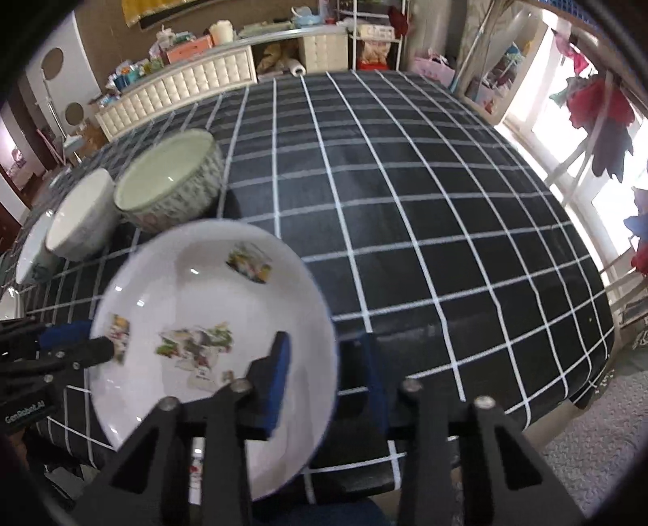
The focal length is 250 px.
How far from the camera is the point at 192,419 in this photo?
2.49 inches

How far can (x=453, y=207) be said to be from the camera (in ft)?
0.619

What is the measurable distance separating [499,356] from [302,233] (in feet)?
0.549

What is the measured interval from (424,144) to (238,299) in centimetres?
24.6

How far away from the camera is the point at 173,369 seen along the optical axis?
132 mm

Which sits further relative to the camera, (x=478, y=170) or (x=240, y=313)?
(x=478, y=170)

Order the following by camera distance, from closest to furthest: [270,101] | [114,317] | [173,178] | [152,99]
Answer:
[114,317]
[173,178]
[270,101]
[152,99]

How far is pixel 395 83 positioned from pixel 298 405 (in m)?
0.480

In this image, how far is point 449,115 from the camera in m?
0.272

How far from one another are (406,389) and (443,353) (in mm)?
80

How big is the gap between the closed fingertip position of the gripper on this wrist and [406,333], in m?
0.052

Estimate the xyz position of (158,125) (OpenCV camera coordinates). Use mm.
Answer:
(-300, -271, 312)

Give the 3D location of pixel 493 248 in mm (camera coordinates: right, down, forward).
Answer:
(139, -22, 169)

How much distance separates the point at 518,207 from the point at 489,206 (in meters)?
0.043

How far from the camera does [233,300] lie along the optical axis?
150mm

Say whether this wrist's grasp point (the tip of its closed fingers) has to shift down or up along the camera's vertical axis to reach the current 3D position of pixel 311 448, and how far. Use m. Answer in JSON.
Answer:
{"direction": "down", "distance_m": 0.039}

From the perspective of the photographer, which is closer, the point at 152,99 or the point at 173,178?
the point at 173,178

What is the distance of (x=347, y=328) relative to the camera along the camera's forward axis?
0.485ft

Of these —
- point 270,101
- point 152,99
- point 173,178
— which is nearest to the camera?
point 173,178

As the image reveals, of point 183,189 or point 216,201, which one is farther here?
point 216,201

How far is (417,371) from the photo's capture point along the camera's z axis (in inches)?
5.23

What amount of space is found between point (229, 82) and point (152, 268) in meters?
1.538

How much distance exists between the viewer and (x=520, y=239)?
173mm

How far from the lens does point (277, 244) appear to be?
5.45 inches

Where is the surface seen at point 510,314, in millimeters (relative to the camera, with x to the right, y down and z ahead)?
(137, 30, 143)

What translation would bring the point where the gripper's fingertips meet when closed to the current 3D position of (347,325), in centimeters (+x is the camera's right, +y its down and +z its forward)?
(1.3, -0.6, 2.0)

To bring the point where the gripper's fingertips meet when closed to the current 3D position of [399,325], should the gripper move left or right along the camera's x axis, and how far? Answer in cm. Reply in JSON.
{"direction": "right", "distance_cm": 4.5}
